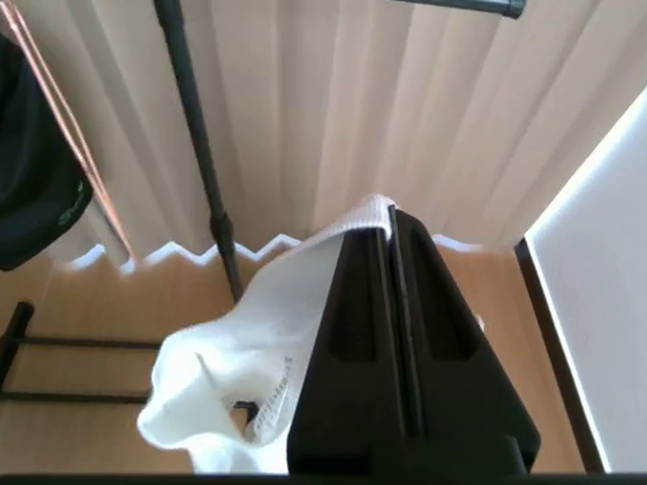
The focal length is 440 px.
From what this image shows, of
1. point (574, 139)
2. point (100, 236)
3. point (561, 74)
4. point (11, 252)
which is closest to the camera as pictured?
point (11, 252)

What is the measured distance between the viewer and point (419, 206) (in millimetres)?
1448

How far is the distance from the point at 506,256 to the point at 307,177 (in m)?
0.85

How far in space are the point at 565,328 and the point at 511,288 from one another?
25.2cm

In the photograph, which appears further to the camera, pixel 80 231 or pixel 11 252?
pixel 80 231

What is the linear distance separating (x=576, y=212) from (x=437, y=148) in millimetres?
494

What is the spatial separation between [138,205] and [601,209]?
1354 millimetres

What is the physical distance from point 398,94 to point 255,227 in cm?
66.0

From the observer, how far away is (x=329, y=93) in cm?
103.7

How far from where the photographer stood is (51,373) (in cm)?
133.4

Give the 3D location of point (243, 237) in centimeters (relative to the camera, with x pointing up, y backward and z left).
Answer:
(1.5, -150.2, 26.7)

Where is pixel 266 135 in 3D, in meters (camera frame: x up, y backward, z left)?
(0.284, -1.185, 0.150)

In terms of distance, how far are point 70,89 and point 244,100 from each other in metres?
0.38

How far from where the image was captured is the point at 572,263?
1.32 meters

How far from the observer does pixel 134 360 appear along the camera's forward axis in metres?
1.37

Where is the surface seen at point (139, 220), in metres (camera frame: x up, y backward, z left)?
(0.069, -1.418, 0.573)

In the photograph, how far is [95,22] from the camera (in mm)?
876

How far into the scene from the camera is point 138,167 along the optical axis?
4.113ft

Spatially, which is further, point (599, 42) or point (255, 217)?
point (255, 217)

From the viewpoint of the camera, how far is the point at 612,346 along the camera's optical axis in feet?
3.73

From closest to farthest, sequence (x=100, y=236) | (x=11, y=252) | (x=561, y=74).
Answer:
(x=11, y=252), (x=561, y=74), (x=100, y=236)

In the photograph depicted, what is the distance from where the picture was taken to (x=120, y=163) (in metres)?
1.23

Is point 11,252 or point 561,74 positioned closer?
point 11,252
